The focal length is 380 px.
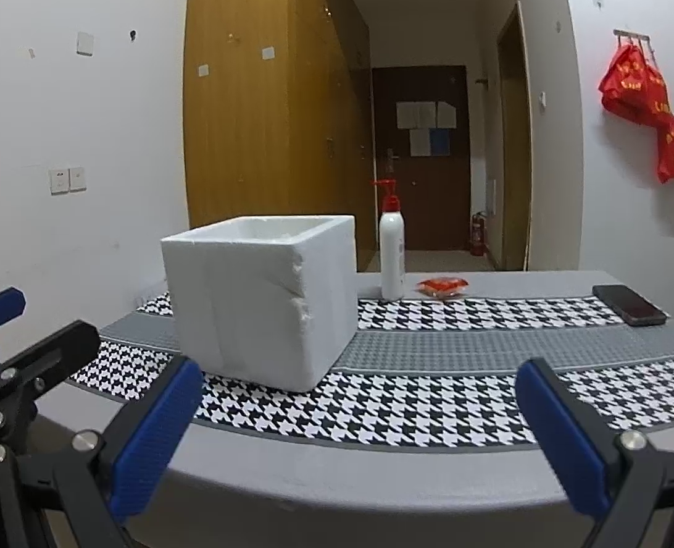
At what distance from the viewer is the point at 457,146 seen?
3734 millimetres

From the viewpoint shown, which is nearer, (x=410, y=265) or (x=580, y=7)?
(x=580, y=7)

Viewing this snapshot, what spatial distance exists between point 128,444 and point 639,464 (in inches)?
4.53

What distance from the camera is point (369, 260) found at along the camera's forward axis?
3.77 meters

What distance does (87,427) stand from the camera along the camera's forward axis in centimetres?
30.4

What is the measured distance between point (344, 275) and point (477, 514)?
308 mm

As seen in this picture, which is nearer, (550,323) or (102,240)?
(550,323)

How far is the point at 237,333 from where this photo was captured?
38.6 cm

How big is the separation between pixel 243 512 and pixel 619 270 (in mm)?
1679

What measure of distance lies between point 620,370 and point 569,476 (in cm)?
38.4

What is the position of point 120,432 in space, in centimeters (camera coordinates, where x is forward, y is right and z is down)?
(7.5, -5.3, 3.9)

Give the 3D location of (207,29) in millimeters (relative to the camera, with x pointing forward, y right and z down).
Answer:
(1543, -677, -1218)

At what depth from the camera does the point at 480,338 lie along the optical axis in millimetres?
472

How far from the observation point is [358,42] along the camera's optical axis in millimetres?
3051

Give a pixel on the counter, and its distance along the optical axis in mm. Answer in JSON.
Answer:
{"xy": [419, 473], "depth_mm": 260}

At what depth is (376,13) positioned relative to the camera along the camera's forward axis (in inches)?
126.08

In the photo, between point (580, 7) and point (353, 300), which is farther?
point (580, 7)

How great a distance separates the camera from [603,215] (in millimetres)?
1272
